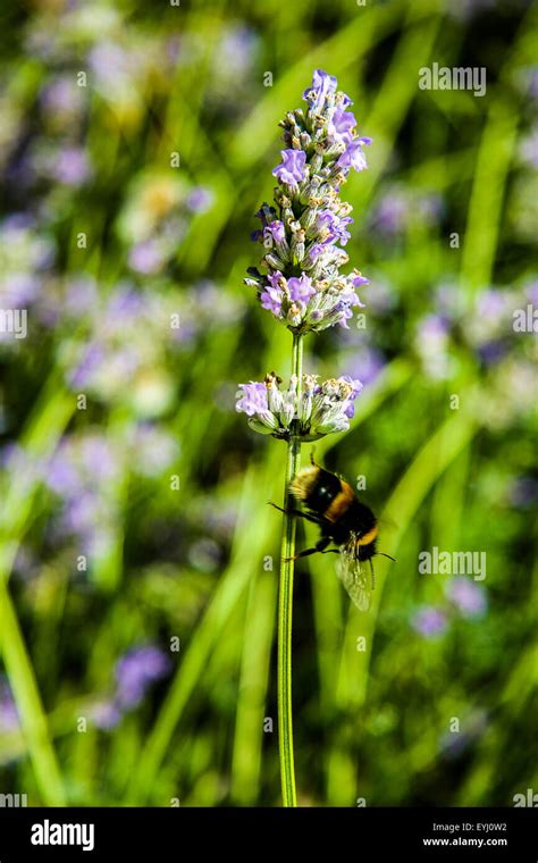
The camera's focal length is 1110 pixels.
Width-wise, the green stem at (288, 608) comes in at 2 mm.
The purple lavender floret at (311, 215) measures 14 mm across.
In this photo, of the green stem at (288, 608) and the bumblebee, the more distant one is the bumblebee.
